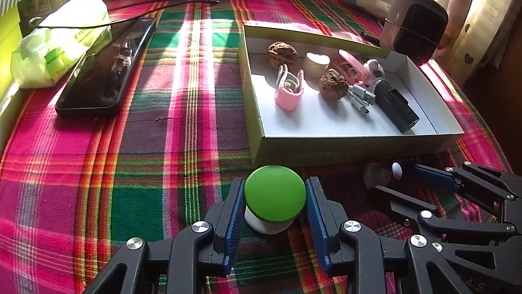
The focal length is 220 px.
**Question:** Tell me whether the green round lid needs to go down or up in the image to reach the walnut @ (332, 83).
(A) up (B) down
**Answer:** (A) up

**Question:** In the frame, which way do you look from the green round lid to find the plaid cloth @ (173, 143): down or up?
(A) down (B) up
**Answer:** (B) up

**Question:** What horizontal direction, left or right, takes the plaid cloth @ (173, 143) to the walnut in this picture?
(A) right (B) left
**Answer:** (A) right

**Question:** To end up at the plaid cloth @ (173, 143), should the green round lid be nudged left or right?
(A) right (B) left
**Answer:** (B) left

